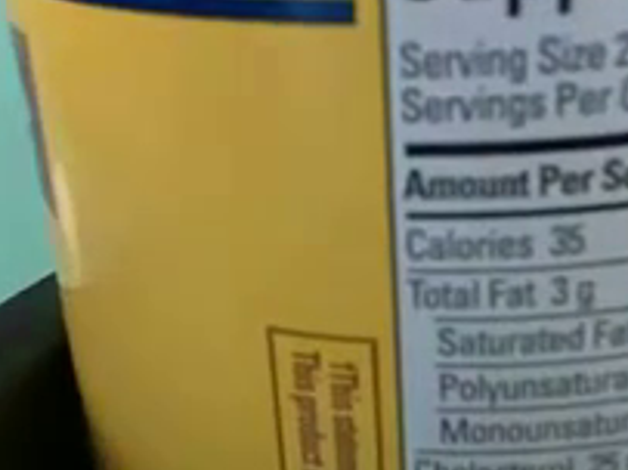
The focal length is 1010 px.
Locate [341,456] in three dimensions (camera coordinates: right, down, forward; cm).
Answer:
(0.2, 1.4, 6.5)

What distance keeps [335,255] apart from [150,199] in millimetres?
13

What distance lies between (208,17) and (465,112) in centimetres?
1.5

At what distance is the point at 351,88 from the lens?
0.05 meters

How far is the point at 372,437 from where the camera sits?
63 millimetres

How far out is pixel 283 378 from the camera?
0.209 feet

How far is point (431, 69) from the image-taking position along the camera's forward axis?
0.05 meters

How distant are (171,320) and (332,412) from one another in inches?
0.47

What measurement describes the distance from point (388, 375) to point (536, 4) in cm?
2.4

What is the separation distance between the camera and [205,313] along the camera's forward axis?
0.211 feet

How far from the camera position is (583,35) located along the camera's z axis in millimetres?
52

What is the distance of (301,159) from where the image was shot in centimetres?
5.7

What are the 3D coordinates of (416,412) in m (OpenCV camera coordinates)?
(0.006, 0.011, 0.062)

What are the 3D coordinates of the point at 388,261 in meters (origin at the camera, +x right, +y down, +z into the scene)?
(0.004, 0.001, 0.058)

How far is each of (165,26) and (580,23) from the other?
0.91 inches

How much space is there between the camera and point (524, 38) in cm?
5.2

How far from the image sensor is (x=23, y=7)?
66 millimetres
